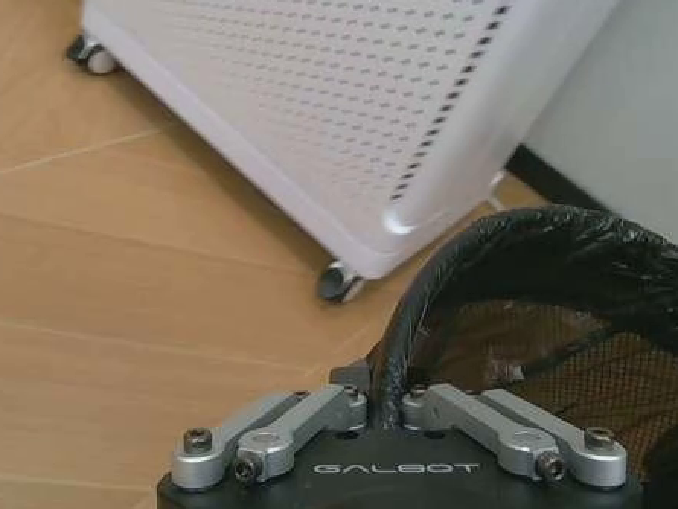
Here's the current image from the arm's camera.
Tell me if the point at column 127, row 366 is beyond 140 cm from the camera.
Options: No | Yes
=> No
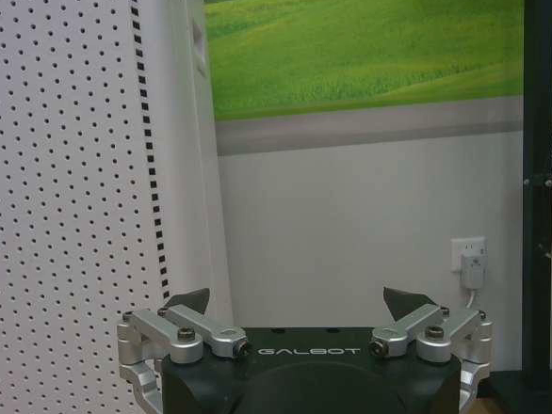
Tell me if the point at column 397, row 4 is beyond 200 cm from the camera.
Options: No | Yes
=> No
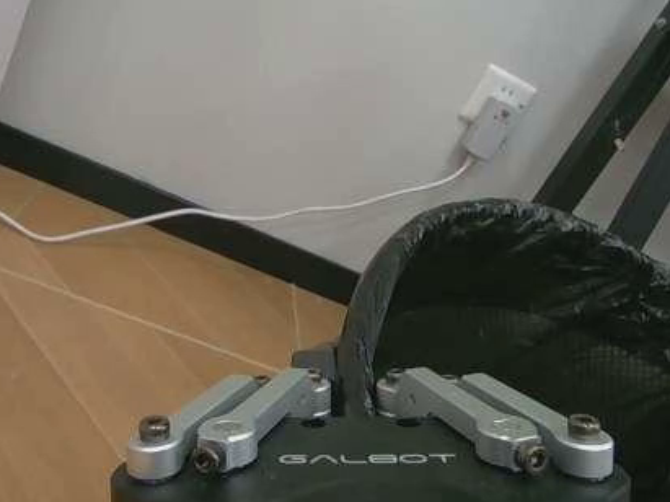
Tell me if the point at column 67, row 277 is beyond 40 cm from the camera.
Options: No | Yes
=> Yes
